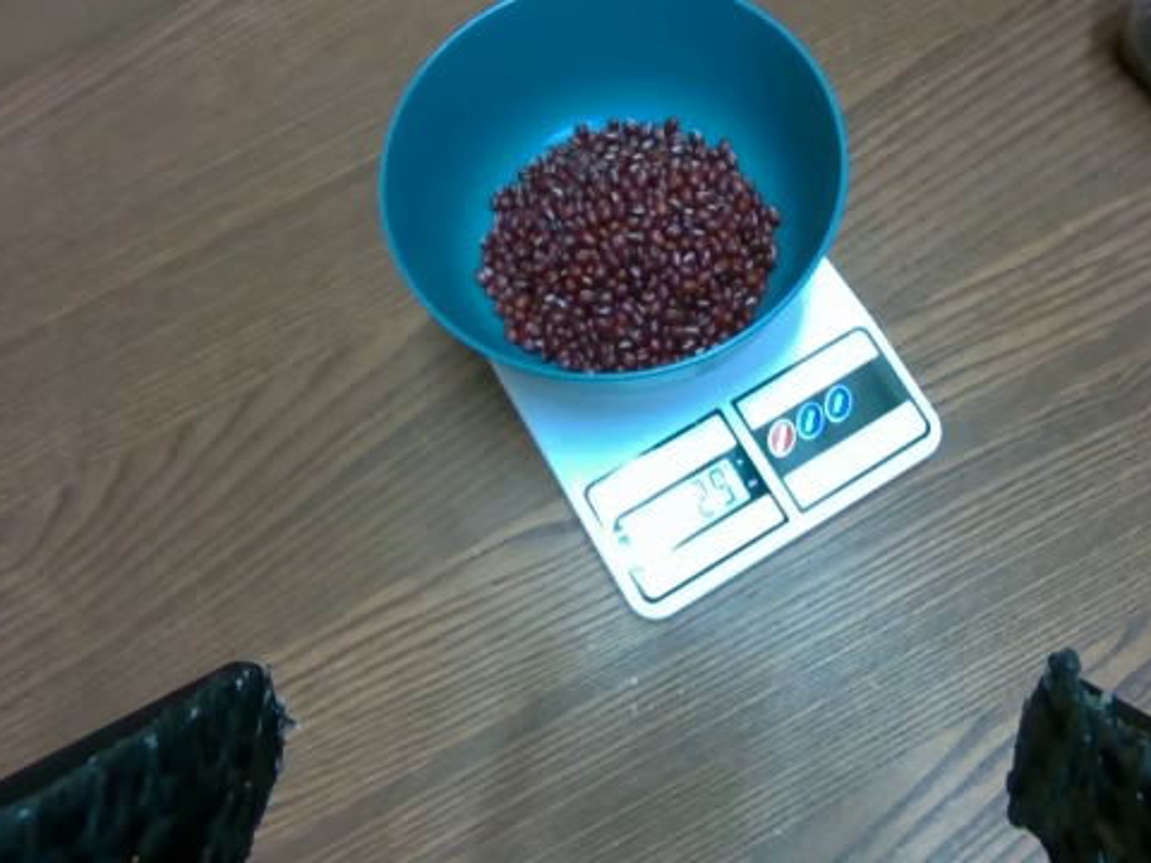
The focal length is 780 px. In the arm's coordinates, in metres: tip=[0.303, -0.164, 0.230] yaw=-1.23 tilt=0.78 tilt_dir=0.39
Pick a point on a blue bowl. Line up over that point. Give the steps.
Blue bowl: at (557, 63)
Spot straight below the gripper: (685, 698)
Offset right in the picture ~ -0.051 m
Offset up in the picture ~ 0.251 m
Picture right, in the arm's axes = (cos(yaw), sin(yaw)) = (cos(-1.23), sin(-1.23)) = (0.334, -0.942)
Picture up, in the arm's axes = (-sin(yaw), cos(yaw)) = (0.942, 0.334)
Move = offset right * picture right + offset up * picture up = -0.051 * (0.334, -0.942) + 0.251 * (0.942, 0.334) = (0.219, 0.132) m
Goal = tip + move = (0.303, -0.164) + (0.219, 0.132) = (0.522, -0.032) m
Length of the move = sqrt(0.219**2 + 0.132**2) = 0.256 m
Lined up before the move (within 0.02 m)? 0.256 >= 0.02, so no
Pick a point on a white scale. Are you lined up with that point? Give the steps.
White scale: at (713, 463)
Spot straight below the gripper: (685, 698)
Offset right in the picture ~ 0.012 m
Offset up in the picture ~ 0.093 m
Picture right, in the arm's axes = (cos(yaw), sin(yaw)) = (cos(-1.23), sin(-1.23)) = (0.334, -0.942)
Picture up, in the arm's axes = (-sin(yaw), cos(yaw)) = (0.942, 0.334)
Move = offset right * picture right + offset up * picture up = 0.012 * (0.334, -0.942) + 0.093 * (0.942, 0.334) = (0.092, 0.020) m
Goal = tip + move = (0.303, -0.164) + (0.092, 0.020) = (0.395, -0.144) m
Length of the move = sqrt(0.092**2 + 0.020**2) = 0.094 m
Lined up (within 0.02 m)? 0.094 >= 0.02, so no
